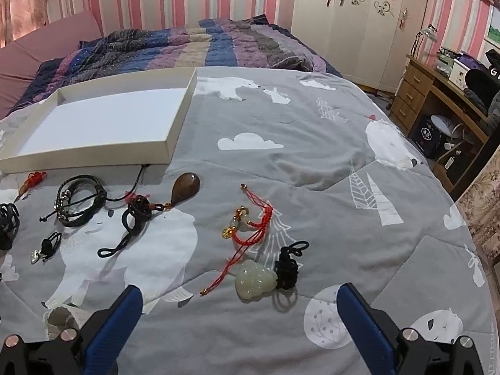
Q: How wide must the gripper open to fit around the brown teardrop pendant at pixel (186,187), in mm? A rough figure will do.
A: 32
Q: Which of the two, the small silver charm or the shallow white box, is further from the camera?
A: shallow white box
Q: ok so the striped quilt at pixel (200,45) and the pale jade pendant at pixel (255,280), which one is further away from the camera in this shot
A: striped quilt
Q: If I'm looking through this camera, how far away is the brown teardrop pendant at pixel (186,187), in mm? A rough figure will do.
A: 232
